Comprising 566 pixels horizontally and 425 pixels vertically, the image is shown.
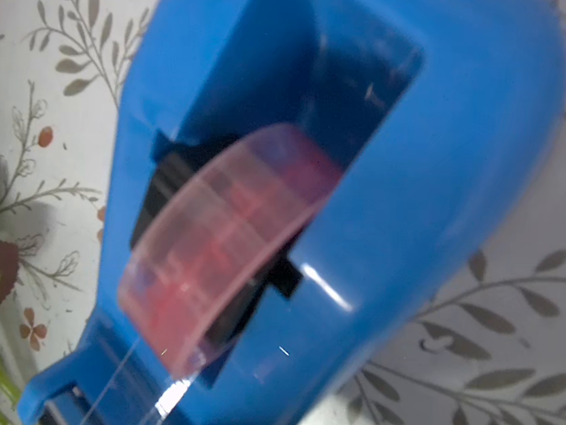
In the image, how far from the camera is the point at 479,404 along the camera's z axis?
0.099 m

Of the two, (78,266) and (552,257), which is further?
(78,266)

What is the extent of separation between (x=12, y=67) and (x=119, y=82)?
51mm

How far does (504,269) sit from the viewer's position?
95 millimetres

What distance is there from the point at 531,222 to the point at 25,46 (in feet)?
0.510

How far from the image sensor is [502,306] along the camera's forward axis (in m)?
0.095

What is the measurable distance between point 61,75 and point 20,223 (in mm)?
53

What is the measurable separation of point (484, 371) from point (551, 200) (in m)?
0.035

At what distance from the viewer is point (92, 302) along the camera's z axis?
0.477ft

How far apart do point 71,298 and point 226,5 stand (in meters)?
0.120

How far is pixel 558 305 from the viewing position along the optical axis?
9.2 centimetres

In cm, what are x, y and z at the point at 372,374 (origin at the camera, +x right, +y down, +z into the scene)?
(2.0, 3.5, 10.8)

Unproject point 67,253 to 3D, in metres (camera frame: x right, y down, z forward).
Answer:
(-0.073, 0.013, 0.148)

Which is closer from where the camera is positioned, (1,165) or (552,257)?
(552,257)

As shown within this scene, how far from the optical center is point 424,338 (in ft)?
0.336

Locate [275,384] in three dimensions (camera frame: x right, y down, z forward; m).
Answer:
(-0.001, 0.026, 0.075)

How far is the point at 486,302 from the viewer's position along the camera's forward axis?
0.317 ft

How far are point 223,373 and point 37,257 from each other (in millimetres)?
108

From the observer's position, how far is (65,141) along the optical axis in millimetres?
143

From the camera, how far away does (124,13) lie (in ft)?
0.420
